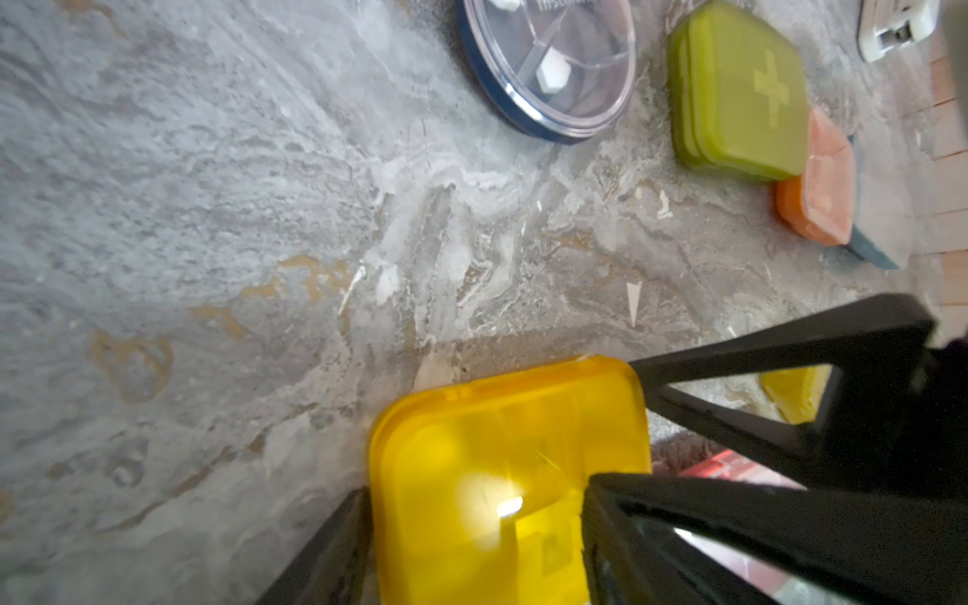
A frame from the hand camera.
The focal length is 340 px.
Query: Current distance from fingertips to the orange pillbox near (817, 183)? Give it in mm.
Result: About 248mm.
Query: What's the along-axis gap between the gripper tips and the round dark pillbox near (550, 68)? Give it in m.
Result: Close to 0.068m.
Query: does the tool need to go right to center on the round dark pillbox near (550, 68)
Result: yep
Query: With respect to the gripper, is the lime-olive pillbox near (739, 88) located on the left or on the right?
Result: It's right for the lime-olive pillbox near (739, 88).
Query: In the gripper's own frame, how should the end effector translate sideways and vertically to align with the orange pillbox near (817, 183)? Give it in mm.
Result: It's 195mm to the right and 61mm up in the gripper's frame.
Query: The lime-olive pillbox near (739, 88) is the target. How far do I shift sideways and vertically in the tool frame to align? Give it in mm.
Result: Shift 119mm to the right and 102mm up.
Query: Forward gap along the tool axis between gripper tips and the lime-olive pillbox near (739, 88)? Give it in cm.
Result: Approx. 11.5cm.
